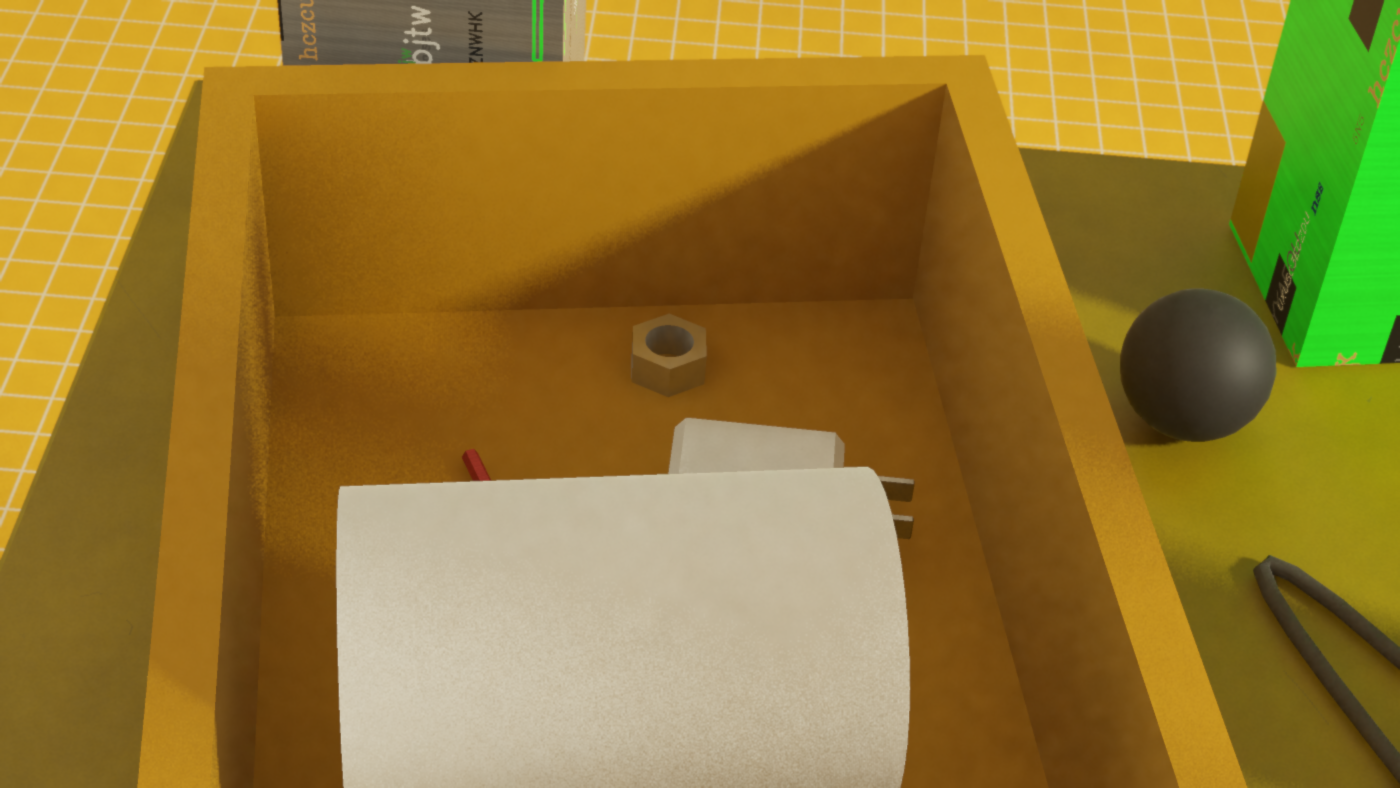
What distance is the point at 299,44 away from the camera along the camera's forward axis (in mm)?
573

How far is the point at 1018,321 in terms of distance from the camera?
510mm

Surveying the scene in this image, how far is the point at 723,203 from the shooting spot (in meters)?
0.591

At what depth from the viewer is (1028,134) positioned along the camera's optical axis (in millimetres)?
2191

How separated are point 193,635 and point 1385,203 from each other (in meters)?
0.326

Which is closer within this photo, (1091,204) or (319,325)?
(319,325)

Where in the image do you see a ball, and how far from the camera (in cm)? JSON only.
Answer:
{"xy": [1197, 365], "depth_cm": 56.2}

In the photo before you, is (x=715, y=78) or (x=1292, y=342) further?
(x=1292, y=342)

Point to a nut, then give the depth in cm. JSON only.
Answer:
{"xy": [673, 342], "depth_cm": 59.5}

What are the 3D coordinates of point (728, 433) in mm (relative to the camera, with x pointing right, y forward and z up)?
(7, 537, -9)

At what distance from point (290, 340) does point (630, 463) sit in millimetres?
100

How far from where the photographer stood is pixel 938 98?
576 mm

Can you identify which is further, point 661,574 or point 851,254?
point 851,254

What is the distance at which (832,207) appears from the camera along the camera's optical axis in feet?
1.956

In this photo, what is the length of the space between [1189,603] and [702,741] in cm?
18.2

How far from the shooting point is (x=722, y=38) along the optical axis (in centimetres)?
228.6

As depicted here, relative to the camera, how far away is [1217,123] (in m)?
2.223

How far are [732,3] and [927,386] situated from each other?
1788 millimetres

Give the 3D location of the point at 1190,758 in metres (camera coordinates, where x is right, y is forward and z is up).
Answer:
(0.091, 0.414, -0.068)
